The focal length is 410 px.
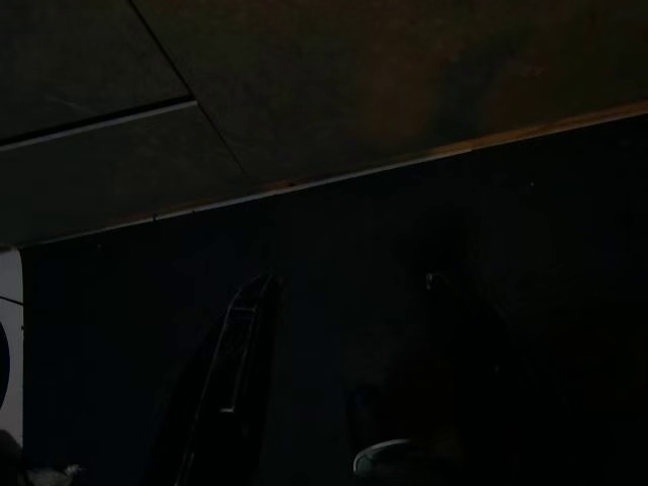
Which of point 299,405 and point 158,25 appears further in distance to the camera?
point 299,405

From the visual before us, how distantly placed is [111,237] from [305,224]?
0.372 meters

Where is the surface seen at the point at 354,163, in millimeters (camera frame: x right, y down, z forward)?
(44, -116, 653)

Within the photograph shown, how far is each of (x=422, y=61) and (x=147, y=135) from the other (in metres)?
0.313

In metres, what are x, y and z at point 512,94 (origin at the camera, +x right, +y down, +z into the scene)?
(0.244, -0.186, 0.541)

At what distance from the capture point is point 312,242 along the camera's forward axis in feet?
2.432

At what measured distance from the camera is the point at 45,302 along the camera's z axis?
0.773 meters

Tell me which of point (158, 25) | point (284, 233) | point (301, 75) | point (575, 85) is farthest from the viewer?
point (284, 233)

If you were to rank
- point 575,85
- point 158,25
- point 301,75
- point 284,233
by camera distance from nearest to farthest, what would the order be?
1. point 158,25
2. point 301,75
3. point 575,85
4. point 284,233

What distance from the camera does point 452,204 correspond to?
2.402ft

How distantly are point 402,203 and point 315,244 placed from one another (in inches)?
6.77

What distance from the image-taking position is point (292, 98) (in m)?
0.452

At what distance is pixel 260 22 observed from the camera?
34.5 cm

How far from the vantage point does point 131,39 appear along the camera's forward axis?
334mm

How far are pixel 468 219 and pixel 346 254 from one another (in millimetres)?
221

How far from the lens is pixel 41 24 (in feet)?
1.003

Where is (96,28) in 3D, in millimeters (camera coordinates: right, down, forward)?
(-177, -160, 318)

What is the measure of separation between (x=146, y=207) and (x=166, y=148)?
200 mm

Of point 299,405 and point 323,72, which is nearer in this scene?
point 323,72

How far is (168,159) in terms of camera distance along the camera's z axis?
532mm

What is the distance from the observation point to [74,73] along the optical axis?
1.171ft

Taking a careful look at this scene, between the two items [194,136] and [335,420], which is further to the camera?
[335,420]

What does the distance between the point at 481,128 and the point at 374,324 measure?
356 mm
